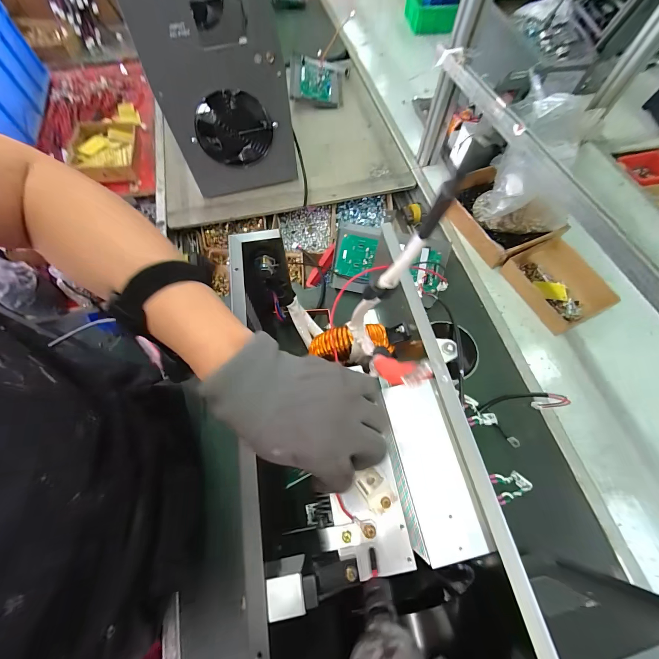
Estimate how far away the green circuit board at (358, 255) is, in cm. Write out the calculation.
Edge pixels: (357, 234), (347, 277)
Physical size ≈ 8.9 cm
Size in the image = √((357 - 347)² + (277 - 234)²) = 44 px
Focal length ≈ 300 px
Distance from the camera = focal length · physical size / size in the image = 300 · 8.9 / 44 = 60.7 cm
